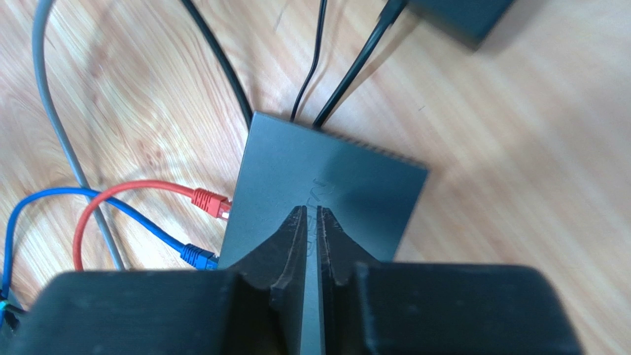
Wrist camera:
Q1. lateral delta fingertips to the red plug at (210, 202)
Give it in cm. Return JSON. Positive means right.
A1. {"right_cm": -6.7}

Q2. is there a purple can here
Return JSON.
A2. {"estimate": false}

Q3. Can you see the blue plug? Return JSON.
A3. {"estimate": true}

